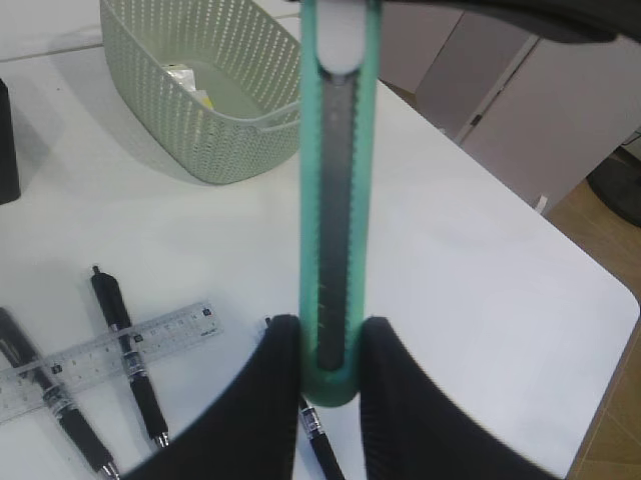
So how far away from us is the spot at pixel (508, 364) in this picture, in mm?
roughly 444 mm

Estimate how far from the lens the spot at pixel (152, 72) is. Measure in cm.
roughly 39.9 cm

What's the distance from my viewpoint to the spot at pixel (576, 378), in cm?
roughly 46.3 cm

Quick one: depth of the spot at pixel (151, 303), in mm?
roughly 363 mm

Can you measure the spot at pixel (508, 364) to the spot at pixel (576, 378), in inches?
roughly 3.0 in

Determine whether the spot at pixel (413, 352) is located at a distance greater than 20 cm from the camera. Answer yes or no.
yes

